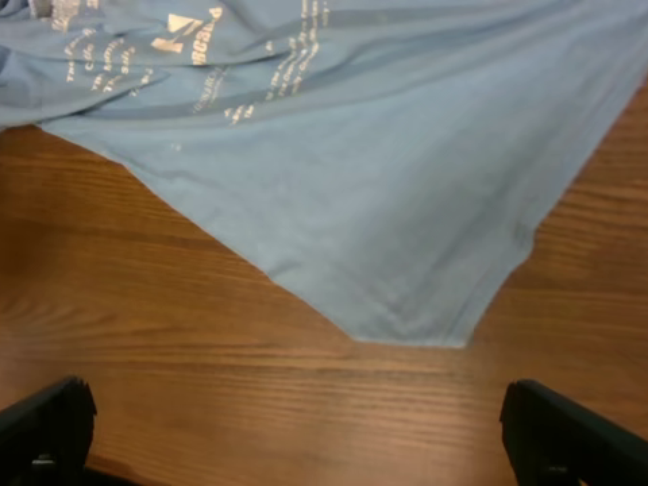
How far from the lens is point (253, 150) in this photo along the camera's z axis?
0.373 meters

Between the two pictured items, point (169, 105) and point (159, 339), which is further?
point (159, 339)

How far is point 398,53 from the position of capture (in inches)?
12.96

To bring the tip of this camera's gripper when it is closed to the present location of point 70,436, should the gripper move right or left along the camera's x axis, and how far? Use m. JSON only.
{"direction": "left", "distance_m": 0.044}

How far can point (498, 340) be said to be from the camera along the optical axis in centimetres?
35.4

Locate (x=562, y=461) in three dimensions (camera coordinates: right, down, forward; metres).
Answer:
(0.042, 0.038, 0.079)

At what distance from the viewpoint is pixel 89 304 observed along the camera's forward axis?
453 mm

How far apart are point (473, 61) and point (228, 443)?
16.18 inches

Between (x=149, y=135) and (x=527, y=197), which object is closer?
(x=527, y=197)

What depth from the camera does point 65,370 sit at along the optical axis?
1.581 ft

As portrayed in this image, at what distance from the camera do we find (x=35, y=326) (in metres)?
0.481

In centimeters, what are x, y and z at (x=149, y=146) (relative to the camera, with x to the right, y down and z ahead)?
(-16.3, -9.0, 39.7)

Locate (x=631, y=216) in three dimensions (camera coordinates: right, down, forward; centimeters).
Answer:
(21.2, -1.8, 31.4)

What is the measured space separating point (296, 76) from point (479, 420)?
1.051ft

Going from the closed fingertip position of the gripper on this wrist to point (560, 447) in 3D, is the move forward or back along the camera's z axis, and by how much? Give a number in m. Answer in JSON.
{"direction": "back", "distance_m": 0.017}

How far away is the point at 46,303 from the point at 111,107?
0.769 feet

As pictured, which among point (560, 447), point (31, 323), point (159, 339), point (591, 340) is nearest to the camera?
point (560, 447)

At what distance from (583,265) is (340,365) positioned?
0.680 ft

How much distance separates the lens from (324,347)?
39.3cm

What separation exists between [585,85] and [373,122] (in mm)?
144

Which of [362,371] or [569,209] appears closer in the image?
[569,209]

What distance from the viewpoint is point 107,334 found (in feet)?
1.492

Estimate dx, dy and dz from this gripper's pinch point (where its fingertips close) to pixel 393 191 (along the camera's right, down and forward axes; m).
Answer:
(0.060, -0.076, 0.256)

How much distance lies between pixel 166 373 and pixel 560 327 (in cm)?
36.4

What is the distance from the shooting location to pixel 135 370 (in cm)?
45.5

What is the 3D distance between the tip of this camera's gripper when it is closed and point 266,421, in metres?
0.362

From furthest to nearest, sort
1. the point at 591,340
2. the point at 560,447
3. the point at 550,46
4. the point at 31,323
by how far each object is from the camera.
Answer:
the point at 31,323 > the point at 591,340 > the point at 550,46 > the point at 560,447
